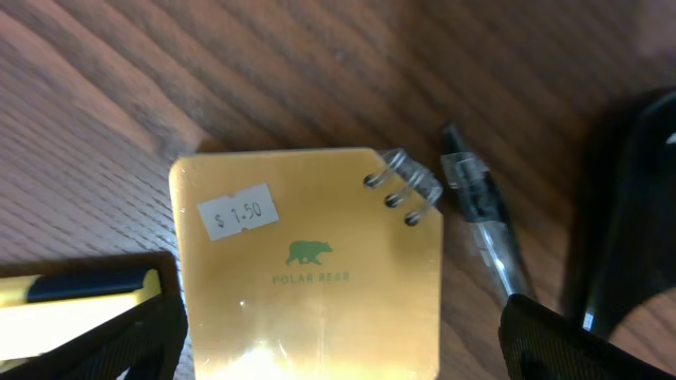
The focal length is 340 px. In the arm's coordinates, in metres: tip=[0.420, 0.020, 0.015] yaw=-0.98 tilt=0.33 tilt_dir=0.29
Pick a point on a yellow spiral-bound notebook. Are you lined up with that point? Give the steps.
Yellow spiral-bound notebook: at (311, 260)
Where the gripper would land: (333, 292)
Gap right in the picture: about -0.007 m
Gap up in the picture: about 0.011 m
Picture right, in the arm's axes = (cos(yaw), sin(yaw)) = (cos(-0.98), sin(-0.98)) = (0.557, -0.830)
Picture up, in the arm's axes = (-sin(yaw), cos(yaw)) = (0.830, 0.557)
Move = gap right * picture right + gap up * picture up = -0.007 * (0.557, -0.830) + 0.011 * (0.830, 0.557) = (0.005, 0.012) m
New position = tip + move = (0.420, 0.020) + (0.005, 0.012) = (0.425, 0.032) m
Length of the move = sqrt(0.005^2 + 0.012^2) = 0.013 m
Lined up (within 0.02 m)? 0.013 < 0.02, so yes
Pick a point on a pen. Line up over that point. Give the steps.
Pen: at (466, 170)
Where the gripper would land: (333, 292)
Gap right in the picture: about 0.041 m
Gap up in the picture: about 0.038 m
Picture right, in the arm's axes = (cos(yaw), sin(yaw)) = (cos(-0.98), sin(-0.98)) = (0.557, -0.830)
Picture up, in the arm's axes = (-sin(yaw), cos(yaw)) = (0.830, 0.557)
Move = gap right * picture right + gap up * picture up = 0.041 * (0.557, -0.830) + 0.038 * (0.830, 0.557) = (0.054, -0.013) m
New position = tip + move = (0.420, 0.020) + (0.054, -0.013) = (0.474, 0.007) m
Length of the move = sqrt(0.054^2 + (-0.013)^2) = 0.056 m
Lined up before the move (within 0.02 m)? 0.056 >= 0.02, so no
